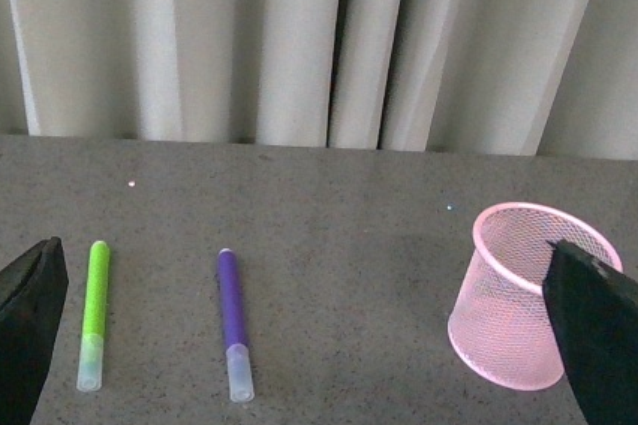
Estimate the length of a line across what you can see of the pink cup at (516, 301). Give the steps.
Actual size ≈ 12.6 cm
Opposite edges: (476, 372), (565, 215)
Size in the image = √((565 - 476)² + (372 - 215)²) = 180 px
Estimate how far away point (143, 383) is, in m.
0.394
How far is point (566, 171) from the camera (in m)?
0.653
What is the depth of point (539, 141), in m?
0.696
